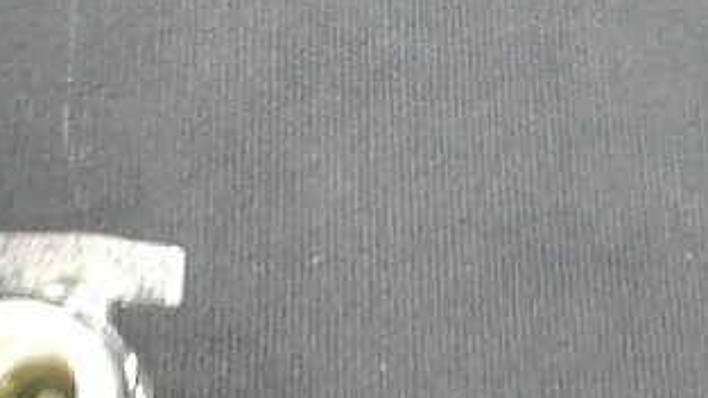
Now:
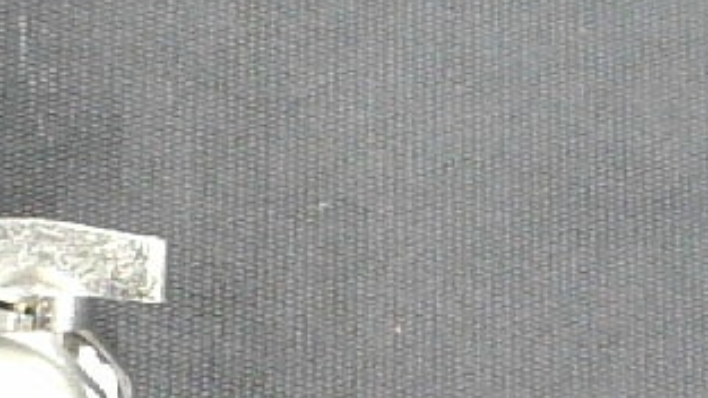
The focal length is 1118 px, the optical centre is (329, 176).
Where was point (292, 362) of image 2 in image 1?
[291, 395]
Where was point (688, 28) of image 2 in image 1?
[621, 115]
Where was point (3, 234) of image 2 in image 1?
[52, 246]
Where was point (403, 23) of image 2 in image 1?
[382, 111]
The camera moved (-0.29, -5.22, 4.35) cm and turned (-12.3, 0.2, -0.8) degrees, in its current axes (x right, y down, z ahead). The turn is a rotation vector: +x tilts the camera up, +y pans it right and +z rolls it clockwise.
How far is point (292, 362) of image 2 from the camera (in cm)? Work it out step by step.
Same point in image 1: (291, 395)
Lens distortion: small
Without the rotation = (291, 395) rotated by (12.3, -0.2, 0.8) degrees = (286, 152)
Shift in y = 152 - 362 = -210 px
Pixels from centre = 152 - 176 = -24 px
Depth = (focal length × move down - pixels from centre × move ahead) / shift = (1118 × (-5.22) - (-24) × 4.35) / (-210) = (-5835.96 - (-104.4)) / (-210) = -5731.56 / (-210) = 27.3 cm
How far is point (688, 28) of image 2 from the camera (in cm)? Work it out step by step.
Same point in image 1: (621, 115)
Lens distortion: small
Without the rotation = (621, 115) rotated by (12.3, -0.2, 0.8) degrees = (630, -128)
Shift in y = -128 - 28 = -156 px
Pixels from centre = -128 - 176 = -304 px
Depth = (focal length × move down - pixels from centre × move ahead) / shift = (1118 × (-5.22) - (-304) × 4.35) / (-156) = (-5835.96 - (-1322.4)) / (-156) = -4513.56 / (-156) = 28.9 cm
